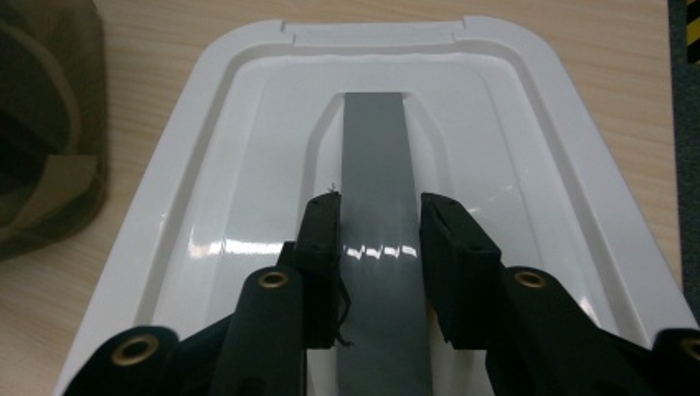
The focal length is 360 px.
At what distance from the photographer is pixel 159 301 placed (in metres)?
0.141

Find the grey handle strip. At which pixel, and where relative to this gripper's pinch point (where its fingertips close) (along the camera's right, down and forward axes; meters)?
[375, 139], offset (0.003, -0.035, 0.046)

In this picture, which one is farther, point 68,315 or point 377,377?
point 68,315

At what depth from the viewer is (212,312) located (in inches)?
5.38

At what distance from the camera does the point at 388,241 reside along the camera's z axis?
111 mm

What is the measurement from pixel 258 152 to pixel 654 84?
22.6cm

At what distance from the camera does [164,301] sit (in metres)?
0.142

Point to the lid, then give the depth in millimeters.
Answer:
(205, 165), 184 millimeters

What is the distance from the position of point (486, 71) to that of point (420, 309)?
0.164m

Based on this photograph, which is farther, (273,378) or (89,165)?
(89,165)

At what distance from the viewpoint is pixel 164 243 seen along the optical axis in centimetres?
15.5

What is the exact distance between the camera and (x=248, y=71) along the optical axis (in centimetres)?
21.7

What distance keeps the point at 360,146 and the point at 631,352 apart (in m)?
0.114

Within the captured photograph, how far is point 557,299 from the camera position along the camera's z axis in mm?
64

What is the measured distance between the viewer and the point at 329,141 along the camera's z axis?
187 mm

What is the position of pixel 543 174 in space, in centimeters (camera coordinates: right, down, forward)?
(9.4, -1.2, 17.2)

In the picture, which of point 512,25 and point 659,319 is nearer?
point 659,319

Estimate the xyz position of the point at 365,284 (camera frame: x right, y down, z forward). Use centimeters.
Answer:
(0.5, 2.3, 9.8)

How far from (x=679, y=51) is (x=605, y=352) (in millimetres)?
1422
